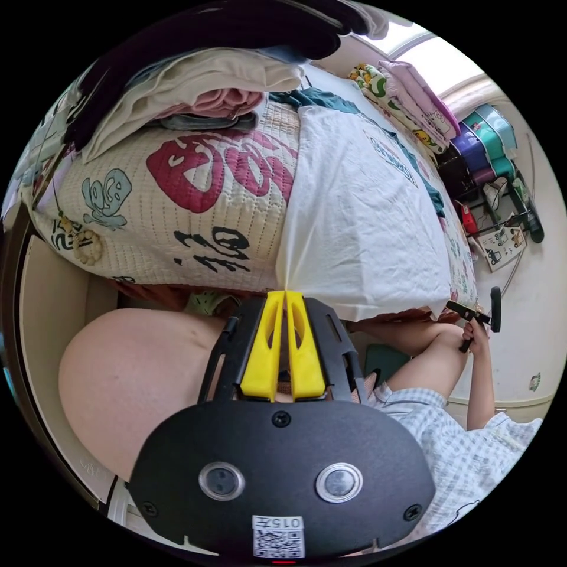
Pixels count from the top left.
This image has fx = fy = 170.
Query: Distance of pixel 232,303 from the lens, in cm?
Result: 60.3cm, roughly.
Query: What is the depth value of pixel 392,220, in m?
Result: Close to 0.287m.
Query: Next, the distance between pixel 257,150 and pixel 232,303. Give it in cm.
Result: About 50.8cm.
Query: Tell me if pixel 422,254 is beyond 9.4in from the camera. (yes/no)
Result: yes
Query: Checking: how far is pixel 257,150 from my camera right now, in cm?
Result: Looks like 19.9cm.
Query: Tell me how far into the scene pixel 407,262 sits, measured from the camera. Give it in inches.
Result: 11.4in from the camera.
